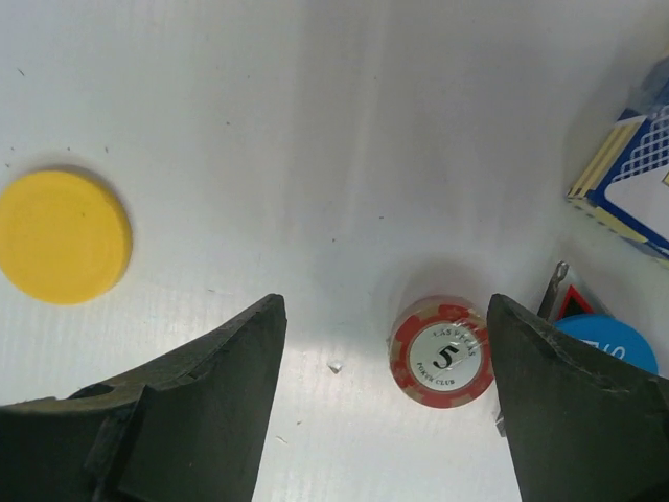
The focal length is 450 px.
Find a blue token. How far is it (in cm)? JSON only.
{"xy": [598, 329], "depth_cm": 16.0}
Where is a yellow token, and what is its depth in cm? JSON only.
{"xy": [60, 230], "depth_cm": 16.4}
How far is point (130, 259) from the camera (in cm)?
17.0
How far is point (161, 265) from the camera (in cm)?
17.1
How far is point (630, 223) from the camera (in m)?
0.147
